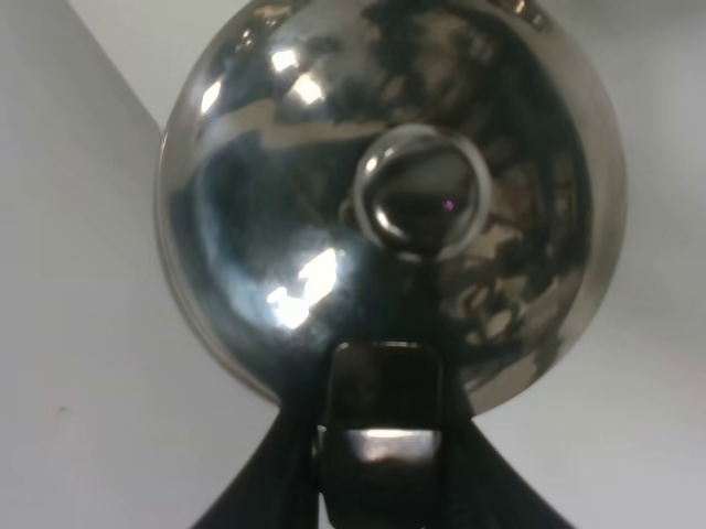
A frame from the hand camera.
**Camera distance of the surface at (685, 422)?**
0.228 m

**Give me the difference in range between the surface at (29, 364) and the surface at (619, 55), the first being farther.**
0.176 m

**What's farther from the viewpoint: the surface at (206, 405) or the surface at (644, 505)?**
The surface at (206, 405)

